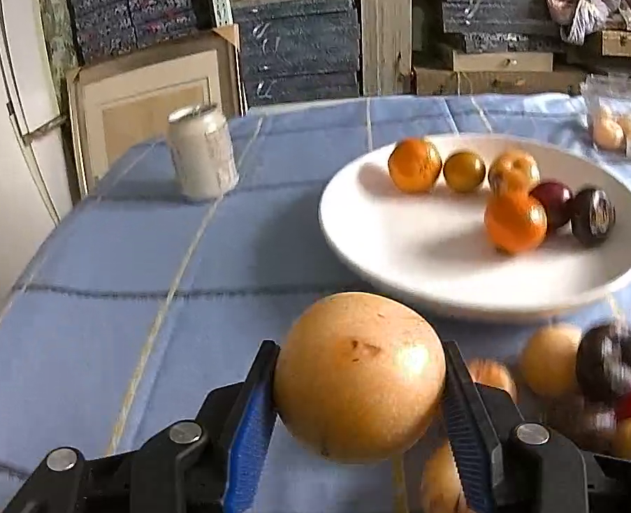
closer one (pixel (115,494), pixel (137,184))	pixel (115,494)
pixel (137,184)–pixel (114,136) distance	1001 millimetres
lens-to-pixel (596,68) distance	1090 millimetres
dist pixel (511,411) to pixel (197,94)	1347 millimetres
pixel (292,293) camera range	303 millimetres
camera depth of pixel (197,94)	1245 millimetres
